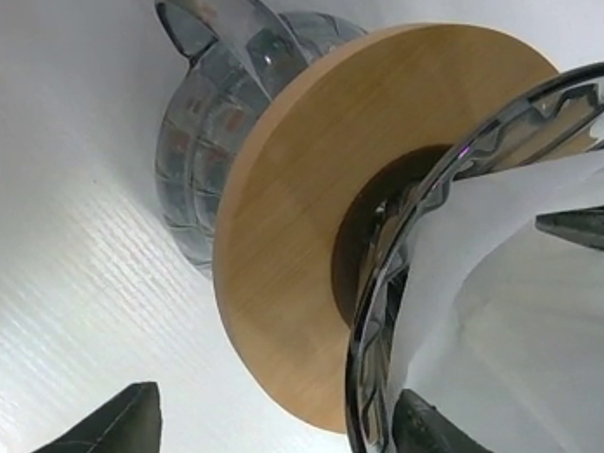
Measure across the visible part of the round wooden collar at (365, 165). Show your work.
True span ≈ 9.9 cm
Opposite edges: (247, 364), (450, 24)
Span in pixels = √((450 - 247)² + (364 - 24)²) = 396 px
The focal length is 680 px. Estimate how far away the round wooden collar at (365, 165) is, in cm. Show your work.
Depth = focal length · true span / span in pixels = 680 · 9.9 / 396 = 17.0 cm
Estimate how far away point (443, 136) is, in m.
0.175
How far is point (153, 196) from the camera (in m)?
0.264
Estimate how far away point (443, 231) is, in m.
0.124
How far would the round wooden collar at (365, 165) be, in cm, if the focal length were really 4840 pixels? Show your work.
Depth = focal length · true span / span in pixels = 4840 · 9.9 / 396 = 121.0 cm
